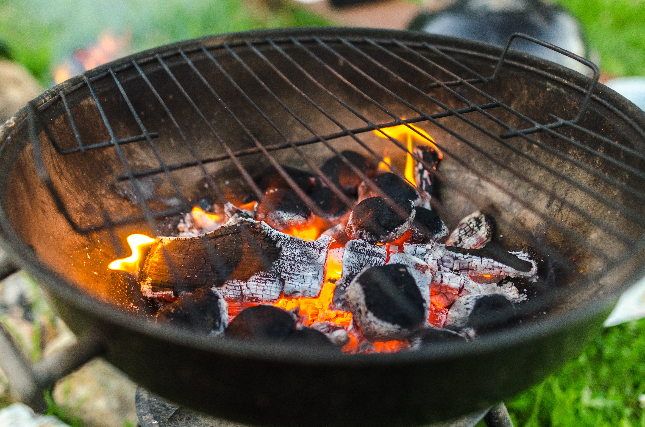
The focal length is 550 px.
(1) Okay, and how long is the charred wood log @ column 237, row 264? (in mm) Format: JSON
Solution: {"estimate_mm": 140}
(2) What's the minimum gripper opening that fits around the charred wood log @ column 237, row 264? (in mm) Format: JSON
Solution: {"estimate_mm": 61}
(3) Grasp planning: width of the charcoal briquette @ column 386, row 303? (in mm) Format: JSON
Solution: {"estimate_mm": 54}
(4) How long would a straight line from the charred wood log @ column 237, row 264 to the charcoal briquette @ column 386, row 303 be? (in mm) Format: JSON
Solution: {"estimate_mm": 124}
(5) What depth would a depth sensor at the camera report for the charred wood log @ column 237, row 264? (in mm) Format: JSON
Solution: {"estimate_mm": 424}
